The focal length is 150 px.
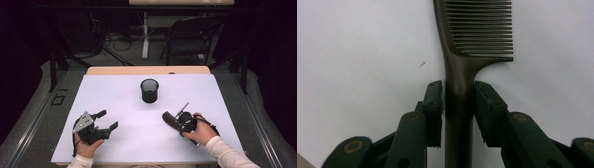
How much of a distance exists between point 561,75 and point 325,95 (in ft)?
0.576

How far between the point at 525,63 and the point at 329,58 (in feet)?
0.466

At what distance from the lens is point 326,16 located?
0.348 feet

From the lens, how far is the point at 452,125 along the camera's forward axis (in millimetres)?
88

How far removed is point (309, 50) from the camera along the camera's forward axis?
0.110 m

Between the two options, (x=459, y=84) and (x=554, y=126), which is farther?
(x=554, y=126)

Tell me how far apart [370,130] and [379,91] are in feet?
0.109

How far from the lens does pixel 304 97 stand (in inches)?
4.52

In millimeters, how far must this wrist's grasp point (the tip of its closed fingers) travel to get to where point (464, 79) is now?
28

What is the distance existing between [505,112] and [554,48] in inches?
2.86

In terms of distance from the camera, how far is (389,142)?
0.064m

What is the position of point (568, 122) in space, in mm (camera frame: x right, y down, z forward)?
(93, 29, 114)

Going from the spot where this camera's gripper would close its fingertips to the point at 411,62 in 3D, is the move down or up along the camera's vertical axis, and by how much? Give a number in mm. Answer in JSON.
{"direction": "up", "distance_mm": 22}

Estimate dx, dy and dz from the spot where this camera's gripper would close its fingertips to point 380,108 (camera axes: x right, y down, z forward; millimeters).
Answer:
(-58, 12, 3)

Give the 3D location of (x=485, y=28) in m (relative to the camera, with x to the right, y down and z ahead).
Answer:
(0.023, -0.031, 0.086)

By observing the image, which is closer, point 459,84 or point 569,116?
point 459,84

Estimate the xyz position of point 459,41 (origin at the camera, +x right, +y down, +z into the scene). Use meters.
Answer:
(0.008, -0.024, 0.086)

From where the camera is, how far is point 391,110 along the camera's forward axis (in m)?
0.115

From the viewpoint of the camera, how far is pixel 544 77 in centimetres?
10.9

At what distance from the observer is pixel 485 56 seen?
0.283 feet

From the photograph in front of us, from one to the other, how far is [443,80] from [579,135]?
4.38 inches

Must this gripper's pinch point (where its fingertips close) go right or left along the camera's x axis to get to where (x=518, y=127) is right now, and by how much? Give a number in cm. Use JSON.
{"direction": "right", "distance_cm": 2.0}

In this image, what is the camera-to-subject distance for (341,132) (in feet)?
0.388

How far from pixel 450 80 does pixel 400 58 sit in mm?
45
